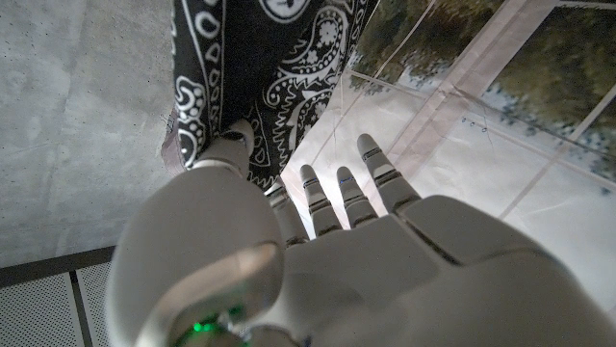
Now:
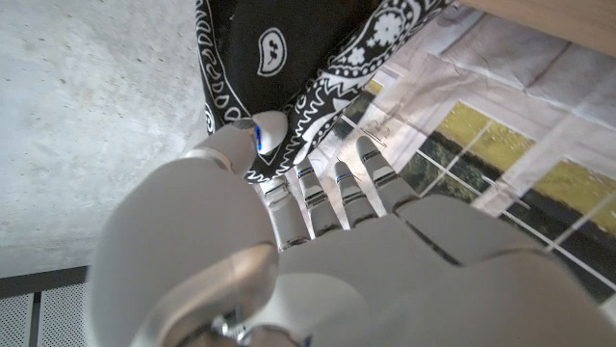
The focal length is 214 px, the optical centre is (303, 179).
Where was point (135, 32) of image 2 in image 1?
out of view
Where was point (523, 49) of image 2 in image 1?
out of view
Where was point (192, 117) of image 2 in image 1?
[66, 31]
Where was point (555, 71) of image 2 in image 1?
out of view
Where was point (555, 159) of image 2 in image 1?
out of view
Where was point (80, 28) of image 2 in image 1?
out of view
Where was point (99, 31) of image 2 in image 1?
out of view
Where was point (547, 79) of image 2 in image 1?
out of view
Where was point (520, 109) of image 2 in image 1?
out of view
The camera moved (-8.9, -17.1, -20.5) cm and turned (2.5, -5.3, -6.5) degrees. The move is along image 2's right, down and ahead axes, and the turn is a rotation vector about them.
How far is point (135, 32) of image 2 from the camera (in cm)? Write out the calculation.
Same point in image 1: out of view, so can't triangulate
Depth by eye ≈ 59.9 cm
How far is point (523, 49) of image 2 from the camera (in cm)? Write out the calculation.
Same point in image 1: out of view, so can't triangulate
Depth by eye ≈ 42.3 cm
